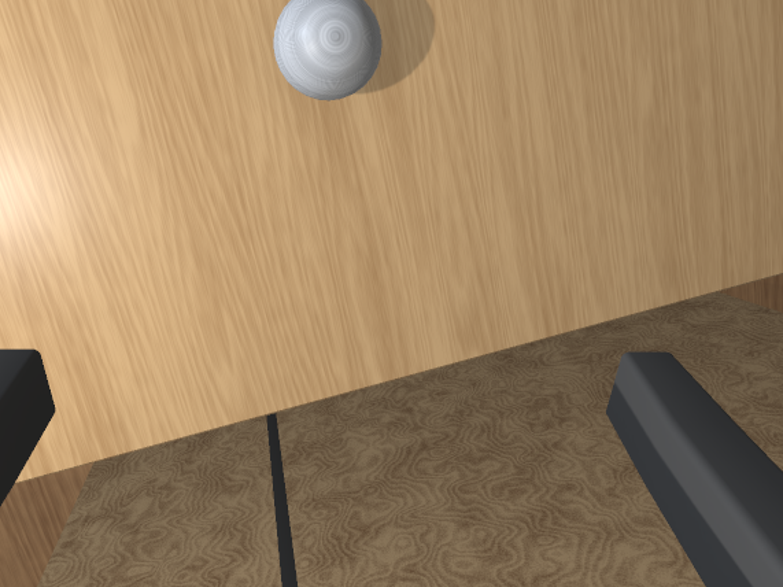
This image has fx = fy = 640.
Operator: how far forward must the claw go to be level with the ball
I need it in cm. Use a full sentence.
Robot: In the gripper's forward direction, the gap from the tips to the ball measures 29.6 cm.
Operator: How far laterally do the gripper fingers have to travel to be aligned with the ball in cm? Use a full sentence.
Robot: Seen from the wrist camera, the ball is offset from the fingertips by 0.5 cm to the left.
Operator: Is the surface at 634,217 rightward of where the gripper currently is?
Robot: Yes
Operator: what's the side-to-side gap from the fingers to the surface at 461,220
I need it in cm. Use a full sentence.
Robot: Taken left-right from the claw, the surface at 461,220 is located 9.1 cm to the right.
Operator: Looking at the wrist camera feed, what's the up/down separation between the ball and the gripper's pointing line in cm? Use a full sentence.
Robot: In the gripper's frame, the ball sits relative to its pointing line, up or down, at 0.5 cm up.
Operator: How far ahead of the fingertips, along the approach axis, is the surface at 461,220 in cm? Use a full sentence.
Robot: To be level with the surface at 461,220, the gripper must still advance 33.9 cm.
